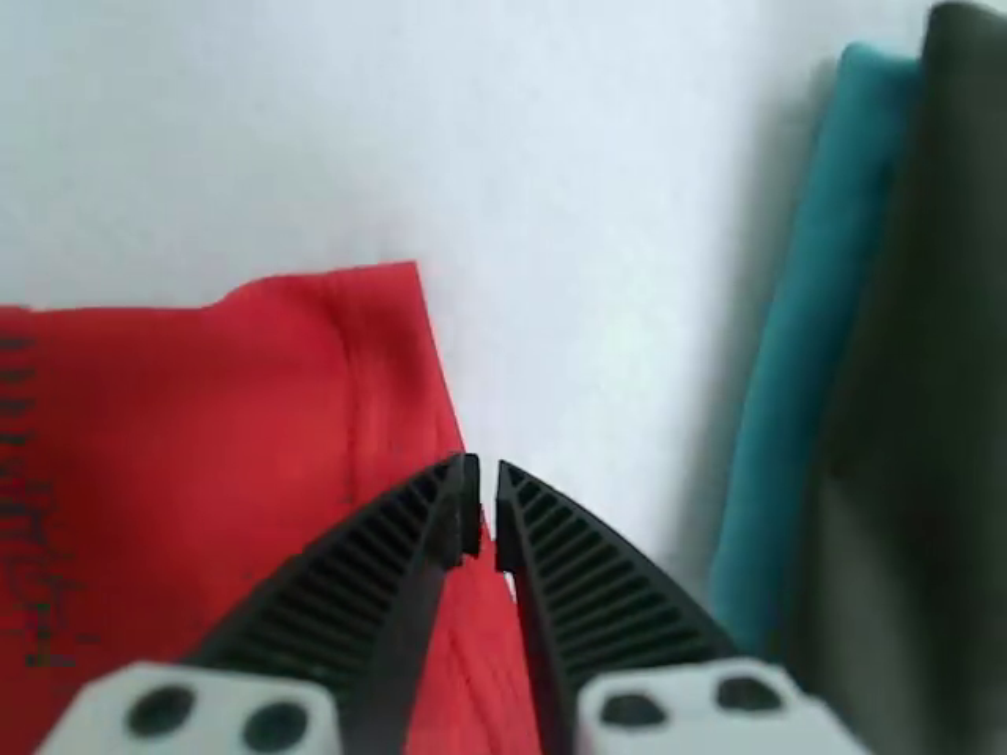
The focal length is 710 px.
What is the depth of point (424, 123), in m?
0.142
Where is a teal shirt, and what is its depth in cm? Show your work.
Location: (803, 362)
Endpoints: (760, 338), (841, 358)
Size in pixels = sqrt((841 - 760)^2 + (358 - 338)^2) = 83 px
Real size: about 1.7 cm
Distance = focal length * real size / size in pixels = 710 * 1.7 / 83 = 14.5 cm
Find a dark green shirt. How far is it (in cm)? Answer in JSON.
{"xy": [929, 394], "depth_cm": 11.5}
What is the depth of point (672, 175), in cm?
14.4
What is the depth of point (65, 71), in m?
0.142
